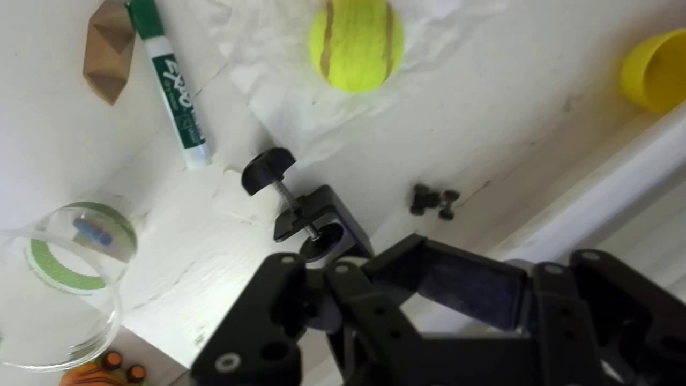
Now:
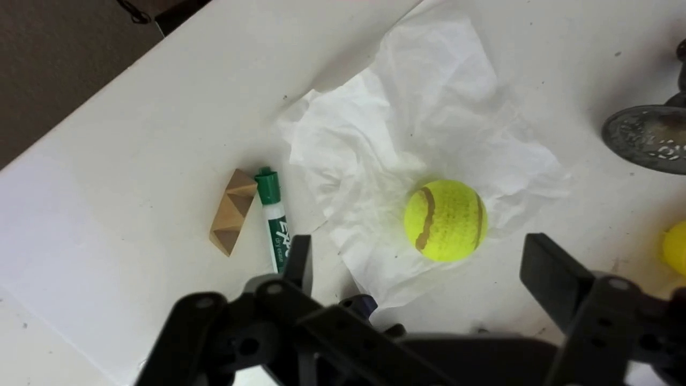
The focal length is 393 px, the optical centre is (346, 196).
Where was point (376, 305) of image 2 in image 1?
[294, 160]
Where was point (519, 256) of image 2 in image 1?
[456, 95]
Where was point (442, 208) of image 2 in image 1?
[342, 14]
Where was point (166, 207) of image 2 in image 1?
[33, 53]
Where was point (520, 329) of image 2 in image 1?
[464, 182]
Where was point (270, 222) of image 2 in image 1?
[154, 60]
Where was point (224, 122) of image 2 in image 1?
out of view
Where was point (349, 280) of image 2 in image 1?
[263, 132]
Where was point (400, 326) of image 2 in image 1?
[327, 189]
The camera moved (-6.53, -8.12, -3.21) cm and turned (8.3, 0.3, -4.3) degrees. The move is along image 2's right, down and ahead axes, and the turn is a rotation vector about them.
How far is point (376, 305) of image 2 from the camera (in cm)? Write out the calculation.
Match in image 1: (294, 160)
Lens distortion: small
Without the rotation = (294, 160) rotated by (-8.3, -0.3, 4.3) degrees = (293, 213)
Shift in y = 213 - 305 = -92 px
Pixels from centre = 213 - 196 = 17 px
Depth = (focal length × move down - pixels from centre × move ahead) / shift = (393 × (-8.12) - 17 × (-3.21)) / (-92) = (-3191.16 - (-54.57)) / (-92) = -3136.59 / (-92) = 34.1 cm
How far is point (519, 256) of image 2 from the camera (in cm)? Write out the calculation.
Match in image 1: (456, 95)
Lens distortion: small
Without the rotation = (456, 95) rotated by (-8.3, -0.3, 4.3) degrees = (456, 162)
Shift in y = 162 - 256 = -94 px
Pixels from centre = 162 - 196 = -34 px
Depth = (focal length × move down - pixels from centre × move ahead) / shift = (393 × (-8.12) - (-34) × (-3.21)) / (-94) = (-3191.16 - 109.14) / (-94) = -3300.3 / (-94) = 35.1 cm
